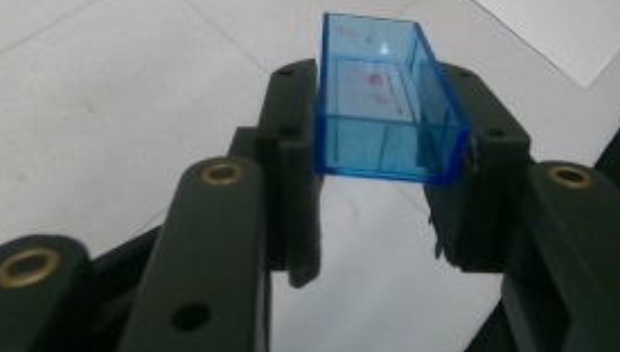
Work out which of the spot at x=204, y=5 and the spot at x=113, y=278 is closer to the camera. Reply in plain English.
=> It's the spot at x=113, y=278.
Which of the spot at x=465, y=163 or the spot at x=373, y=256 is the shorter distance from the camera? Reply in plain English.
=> The closer one is the spot at x=465, y=163.
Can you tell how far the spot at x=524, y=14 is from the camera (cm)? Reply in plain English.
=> About 23.1 cm from the camera.
